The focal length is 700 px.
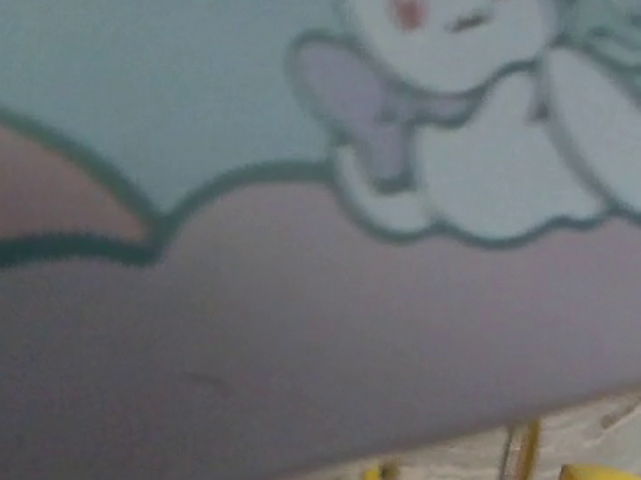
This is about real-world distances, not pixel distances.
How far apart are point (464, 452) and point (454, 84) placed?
0.322 ft

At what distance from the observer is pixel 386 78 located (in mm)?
35

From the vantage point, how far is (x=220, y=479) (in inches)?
1.16

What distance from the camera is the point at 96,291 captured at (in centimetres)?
2.8

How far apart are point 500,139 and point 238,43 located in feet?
0.050

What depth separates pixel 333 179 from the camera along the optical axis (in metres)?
0.033

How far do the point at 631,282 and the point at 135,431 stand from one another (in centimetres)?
2.9

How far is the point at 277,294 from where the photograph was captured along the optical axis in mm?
31

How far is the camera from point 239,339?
0.030m

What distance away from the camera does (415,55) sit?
0.036m

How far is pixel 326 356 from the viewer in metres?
0.032

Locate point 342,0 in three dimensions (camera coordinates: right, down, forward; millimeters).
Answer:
(1, -12, 35)

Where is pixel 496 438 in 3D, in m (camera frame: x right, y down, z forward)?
(0.032, 0.036, 0.124)

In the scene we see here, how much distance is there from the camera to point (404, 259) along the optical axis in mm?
34

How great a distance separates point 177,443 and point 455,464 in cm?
10.1

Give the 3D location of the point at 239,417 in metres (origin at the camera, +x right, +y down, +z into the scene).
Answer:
(-0.003, 0.008, 0.030)
